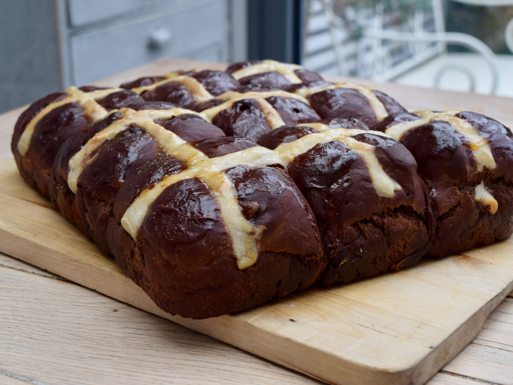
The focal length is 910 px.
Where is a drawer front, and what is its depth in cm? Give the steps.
Position in the image: (150, 42)
Opposite edges: (72, 59), (225, 24)
Size in the image = √((225 − 72)² + (59 − 24)²) = 157 px
True size ≈ 35.0 cm
Depth = focal length × true size / size in the image = 910 × 35.0 / 157 = 202.9 cm
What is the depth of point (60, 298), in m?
1.084
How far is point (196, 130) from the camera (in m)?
1.138
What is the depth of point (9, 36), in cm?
182.8
